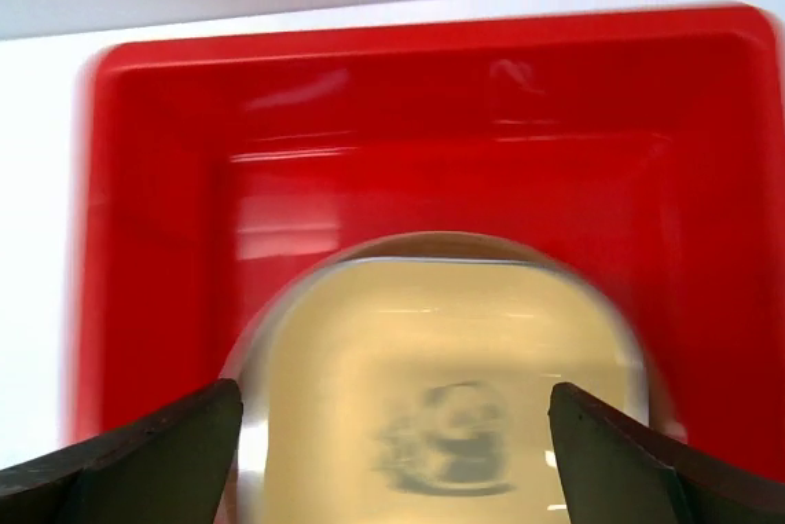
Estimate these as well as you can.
1. In the camera image, which side of the red rectangular plastic bin near [608, 142] is the hand on: right or left?
left
2. From the viewpoint of the camera, is the red rectangular plastic bin near [608, 142] to the right or left of the yellow panda dish near [408, 521]?
right
3. If we drive the gripper forward 3 inches, do the fingertips stop short of the point where they'd be even with the red rectangular plastic bin near [608, 142]?
yes
4. I need the image direction: is the red rectangular plastic bin near [608, 142] up or down from the yellow panda dish near [408, 521] in this shot?
up
